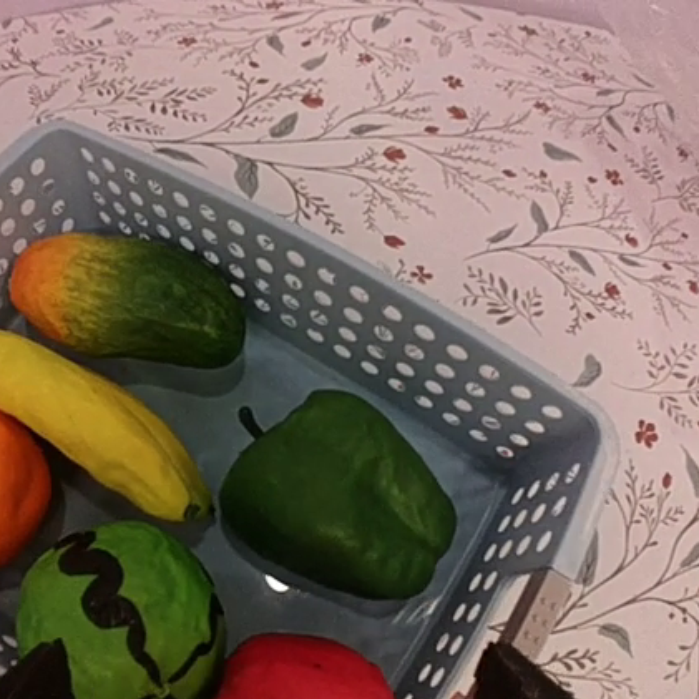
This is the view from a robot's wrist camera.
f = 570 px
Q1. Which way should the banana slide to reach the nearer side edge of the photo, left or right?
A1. Left

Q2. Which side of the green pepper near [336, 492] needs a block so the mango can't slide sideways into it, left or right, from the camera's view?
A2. Left

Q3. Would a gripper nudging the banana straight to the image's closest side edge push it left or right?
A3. Left

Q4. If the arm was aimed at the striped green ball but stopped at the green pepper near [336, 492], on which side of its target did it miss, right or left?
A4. Right

